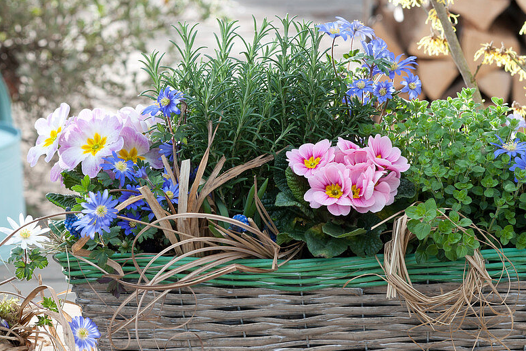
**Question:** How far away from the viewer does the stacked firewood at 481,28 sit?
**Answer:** Maybe 81.6 inches.

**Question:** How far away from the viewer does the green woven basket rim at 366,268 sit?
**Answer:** Maybe 35.0 inches.

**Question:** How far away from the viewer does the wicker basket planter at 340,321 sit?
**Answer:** Maybe 35.7 inches.

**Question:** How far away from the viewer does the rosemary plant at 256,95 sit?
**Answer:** Maybe 36.8 inches.

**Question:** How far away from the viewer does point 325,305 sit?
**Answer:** Maybe 35.5 inches.

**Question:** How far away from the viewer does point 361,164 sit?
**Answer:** Maybe 34.7 inches.

